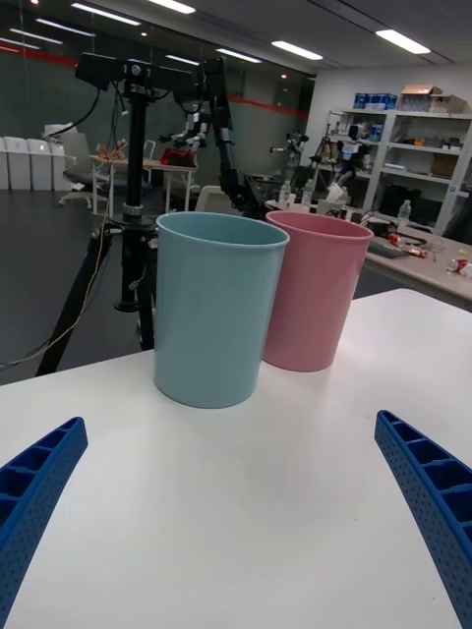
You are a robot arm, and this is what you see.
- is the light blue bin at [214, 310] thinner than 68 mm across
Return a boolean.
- False
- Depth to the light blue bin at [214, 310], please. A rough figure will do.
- Approximately 441 mm
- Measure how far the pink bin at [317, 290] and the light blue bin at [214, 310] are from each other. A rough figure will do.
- Approximately 185 mm
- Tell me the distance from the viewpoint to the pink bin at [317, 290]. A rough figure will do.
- Approximately 555 mm
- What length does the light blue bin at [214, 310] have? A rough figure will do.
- Approximately 268 mm
